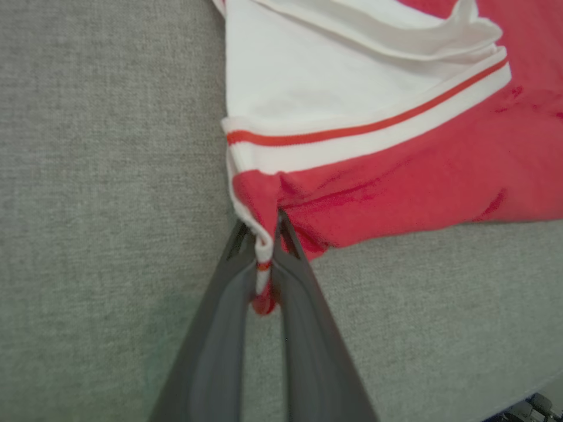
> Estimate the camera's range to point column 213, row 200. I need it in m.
0.101 metres
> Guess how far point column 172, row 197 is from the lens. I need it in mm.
96 millimetres
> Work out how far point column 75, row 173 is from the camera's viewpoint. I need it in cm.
8.6 centimetres
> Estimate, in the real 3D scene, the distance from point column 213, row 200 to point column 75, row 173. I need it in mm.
46 millimetres
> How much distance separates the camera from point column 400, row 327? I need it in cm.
12.3 centimetres
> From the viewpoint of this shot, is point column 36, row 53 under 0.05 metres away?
no
